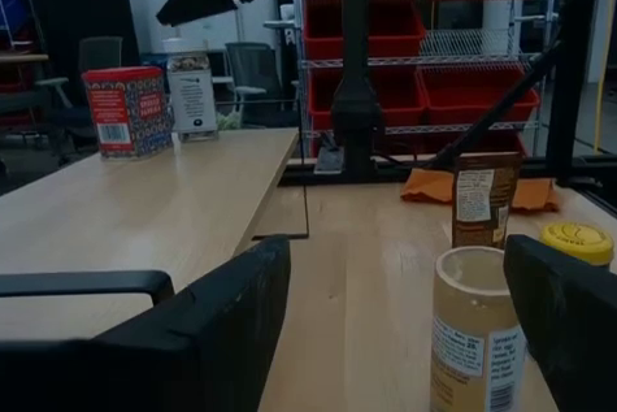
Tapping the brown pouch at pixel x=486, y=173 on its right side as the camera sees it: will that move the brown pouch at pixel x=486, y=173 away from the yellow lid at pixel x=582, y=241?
yes

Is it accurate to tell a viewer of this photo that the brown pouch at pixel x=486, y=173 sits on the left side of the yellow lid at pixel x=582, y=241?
yes

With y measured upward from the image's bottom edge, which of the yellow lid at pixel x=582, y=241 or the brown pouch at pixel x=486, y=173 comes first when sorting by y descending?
the brown pouch

